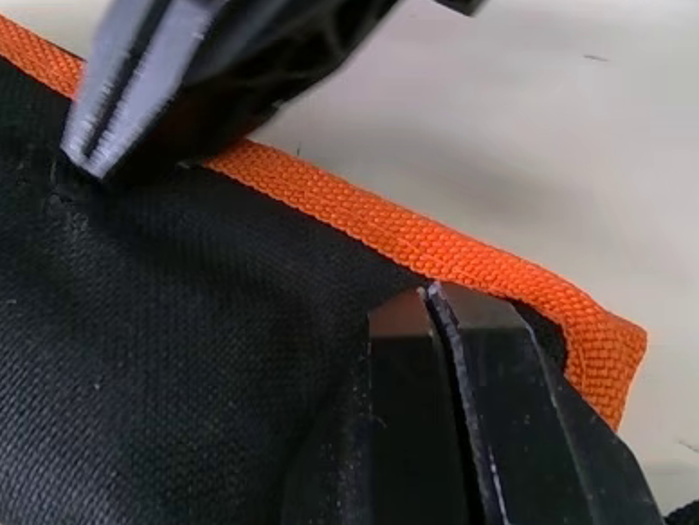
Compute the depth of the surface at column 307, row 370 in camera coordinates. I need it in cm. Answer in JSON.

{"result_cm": 9.5}

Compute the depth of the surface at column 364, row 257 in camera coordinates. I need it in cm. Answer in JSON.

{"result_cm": 11.1}

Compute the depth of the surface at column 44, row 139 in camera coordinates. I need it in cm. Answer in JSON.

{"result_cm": 11.4}

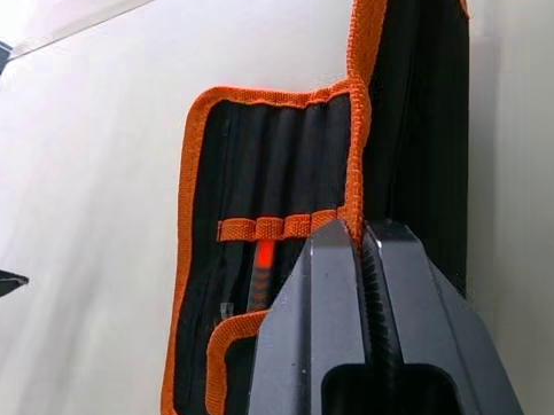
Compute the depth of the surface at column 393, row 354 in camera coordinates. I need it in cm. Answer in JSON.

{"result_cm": 6.1}

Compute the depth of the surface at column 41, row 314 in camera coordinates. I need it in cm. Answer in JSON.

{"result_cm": 32.7}

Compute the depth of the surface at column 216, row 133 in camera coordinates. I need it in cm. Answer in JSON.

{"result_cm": 22.5}

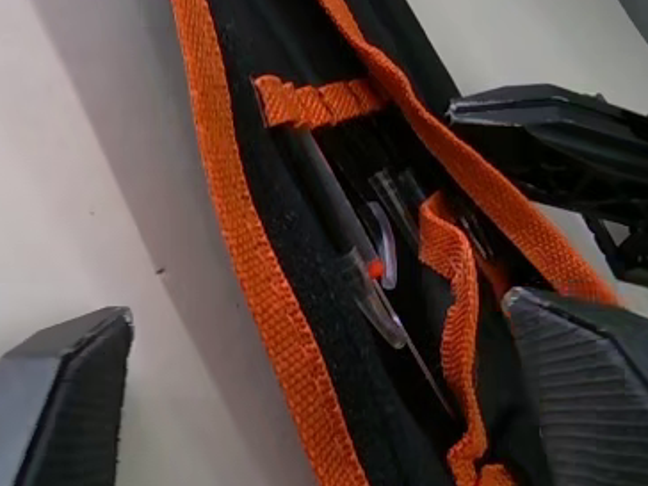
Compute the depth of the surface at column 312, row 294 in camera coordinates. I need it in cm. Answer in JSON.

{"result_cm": 12.7}

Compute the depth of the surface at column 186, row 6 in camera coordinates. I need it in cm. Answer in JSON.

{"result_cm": 12.9}

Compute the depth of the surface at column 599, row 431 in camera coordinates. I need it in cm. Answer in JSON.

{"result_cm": 7.8}

